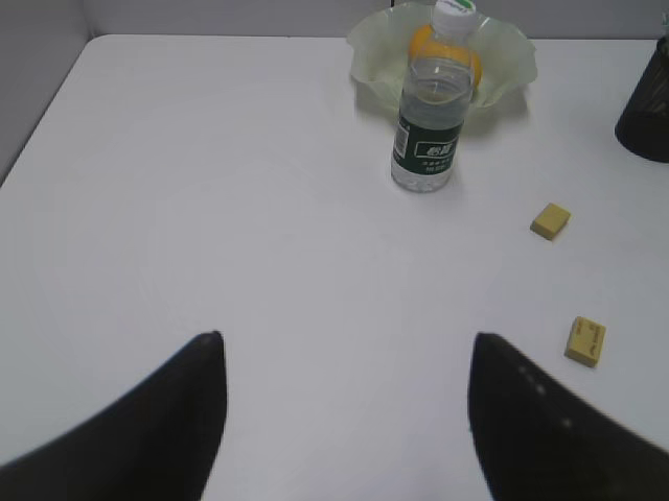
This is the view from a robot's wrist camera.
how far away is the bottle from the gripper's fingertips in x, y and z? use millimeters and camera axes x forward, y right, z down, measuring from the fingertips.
(299, 81, -148)

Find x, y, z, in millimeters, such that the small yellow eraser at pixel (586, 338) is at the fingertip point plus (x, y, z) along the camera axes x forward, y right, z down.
(261, 183, 47)

